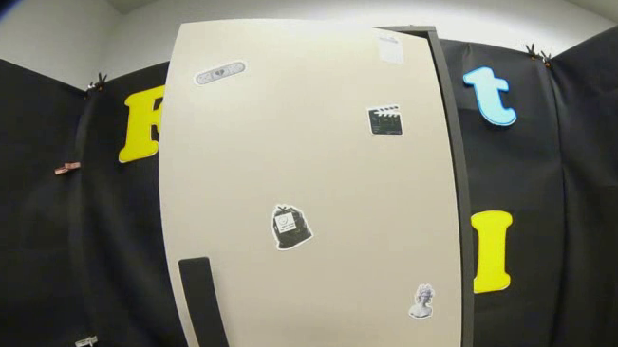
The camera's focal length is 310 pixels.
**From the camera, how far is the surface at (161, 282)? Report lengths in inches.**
31.5

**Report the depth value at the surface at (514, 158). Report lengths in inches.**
31.4

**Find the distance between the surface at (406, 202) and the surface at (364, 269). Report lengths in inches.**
3.7

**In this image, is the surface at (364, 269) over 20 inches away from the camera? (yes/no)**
No

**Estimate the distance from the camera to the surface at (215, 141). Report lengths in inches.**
10.9

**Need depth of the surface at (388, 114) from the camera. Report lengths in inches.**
13.0

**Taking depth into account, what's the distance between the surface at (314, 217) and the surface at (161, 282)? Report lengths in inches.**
29.4

